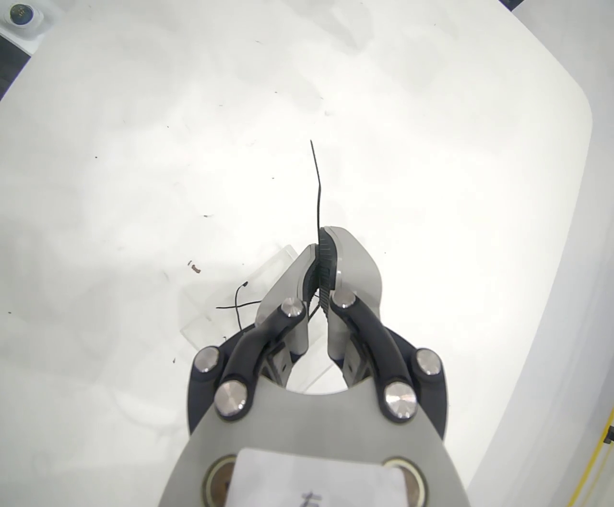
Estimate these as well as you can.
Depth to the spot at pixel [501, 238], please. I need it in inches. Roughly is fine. 10 in.
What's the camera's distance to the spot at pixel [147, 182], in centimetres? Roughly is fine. 17 cm.
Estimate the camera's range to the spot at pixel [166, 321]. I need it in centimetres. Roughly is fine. 17 cm.
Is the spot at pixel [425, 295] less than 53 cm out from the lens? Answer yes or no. Yes.
